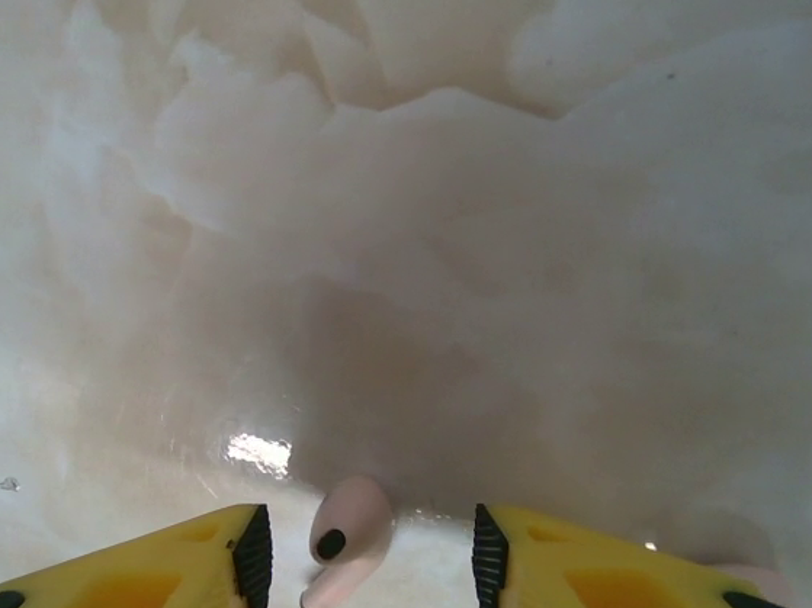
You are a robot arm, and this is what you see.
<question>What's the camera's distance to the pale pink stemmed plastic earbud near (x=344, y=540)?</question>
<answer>Around 9 cm.</answer>
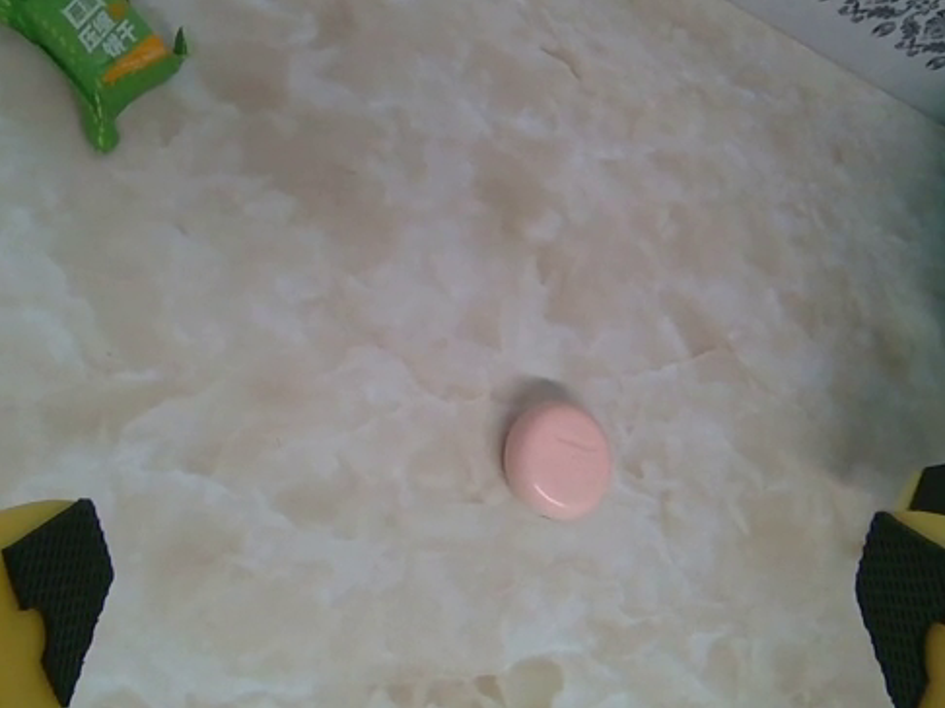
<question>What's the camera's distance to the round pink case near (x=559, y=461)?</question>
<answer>Around 32 cm.</answer>
